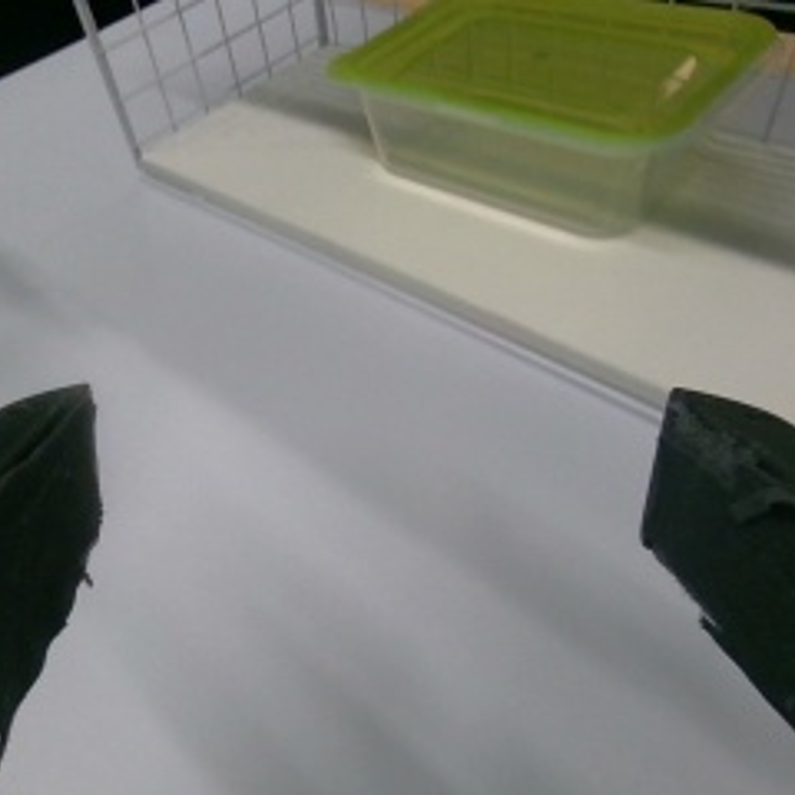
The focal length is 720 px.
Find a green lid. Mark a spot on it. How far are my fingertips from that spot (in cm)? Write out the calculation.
Where the fingertips would meet: at (357, 439), depth ≈ 11.2 cm
Green lid: at (607, 74), depth ≈ 31.5 cm
Forward = object depth − fingertip depth = 31.5 − 11.2 = 20.3 cm
Right of the fingertips ≈ 12.6 cm
Down from the fingertips ≈ -14.8 cm
Straight-line distance = √(forward² + right² + down²) = √(20.3² + 12.6² + (-14.8)²) = 28.1 cm
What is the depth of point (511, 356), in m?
0.270
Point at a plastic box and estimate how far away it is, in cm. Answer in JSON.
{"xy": [551, 134], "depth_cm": 25.4}
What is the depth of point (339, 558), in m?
0.223
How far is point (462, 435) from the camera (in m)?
0.248
